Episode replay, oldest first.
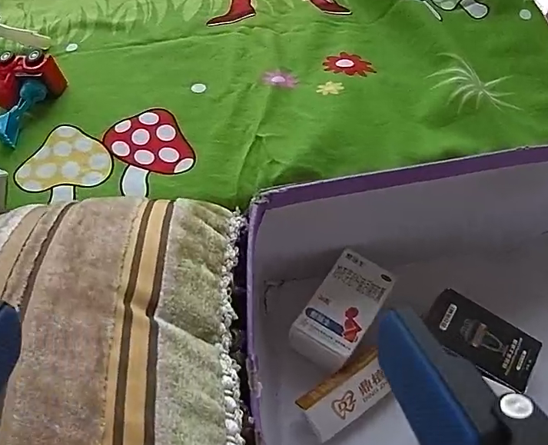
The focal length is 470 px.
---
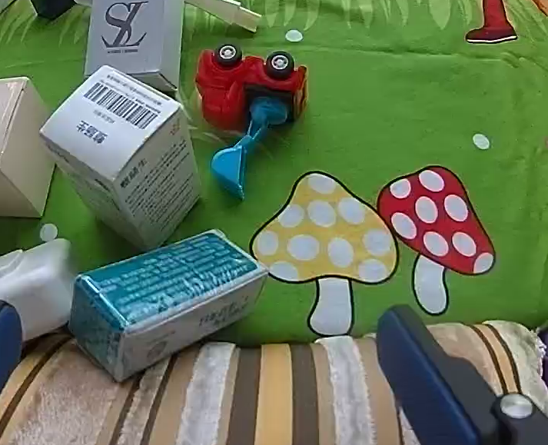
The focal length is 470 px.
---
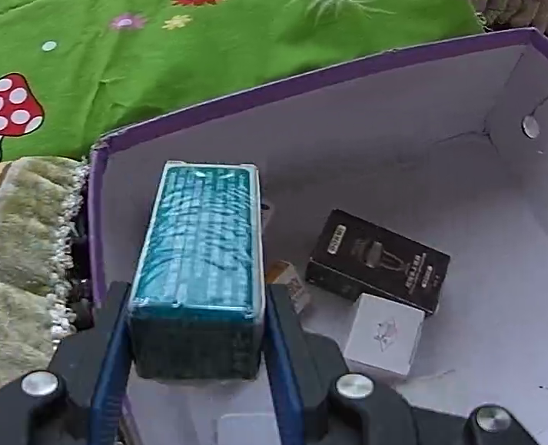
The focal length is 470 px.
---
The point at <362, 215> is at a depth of 0.333 m.
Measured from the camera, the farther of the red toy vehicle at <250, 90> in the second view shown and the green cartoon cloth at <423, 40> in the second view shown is the green cartoon cloth.
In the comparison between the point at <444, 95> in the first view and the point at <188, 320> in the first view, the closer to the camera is the point at <188, 320> in the first view.
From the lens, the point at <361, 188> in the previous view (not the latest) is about 0.224 m away.
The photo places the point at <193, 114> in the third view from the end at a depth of 0.291 m.
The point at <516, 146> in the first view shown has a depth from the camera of 0.277 m.
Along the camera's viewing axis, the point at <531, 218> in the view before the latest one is 0.215 m out.
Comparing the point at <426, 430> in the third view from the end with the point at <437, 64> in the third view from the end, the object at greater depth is the point at <437, 64> in the third view from the end.
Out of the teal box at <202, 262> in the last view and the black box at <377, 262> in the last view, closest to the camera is the teal box.
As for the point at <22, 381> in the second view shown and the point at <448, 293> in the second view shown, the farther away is the point at <448, 293> in the second view shown.
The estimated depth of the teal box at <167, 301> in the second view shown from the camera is 0.146 m.
